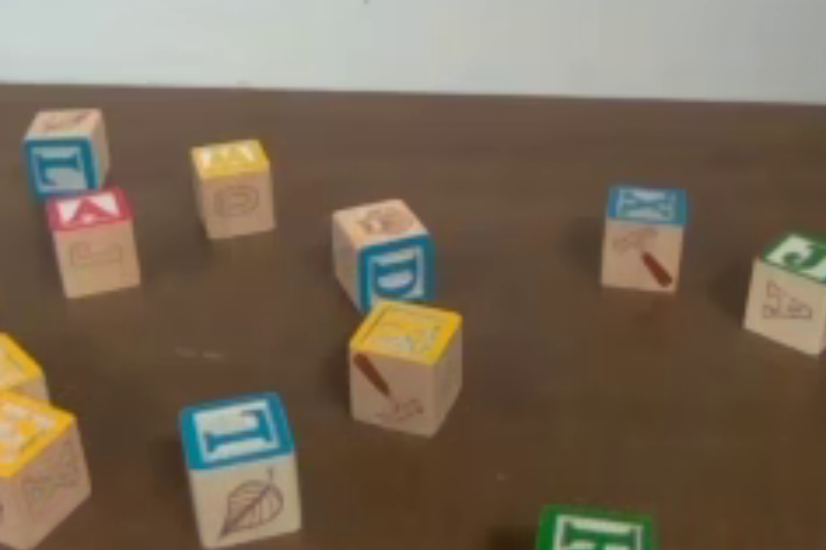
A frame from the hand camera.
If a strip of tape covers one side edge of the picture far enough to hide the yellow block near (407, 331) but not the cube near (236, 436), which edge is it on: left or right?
right
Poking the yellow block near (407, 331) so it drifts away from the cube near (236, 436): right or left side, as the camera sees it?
left
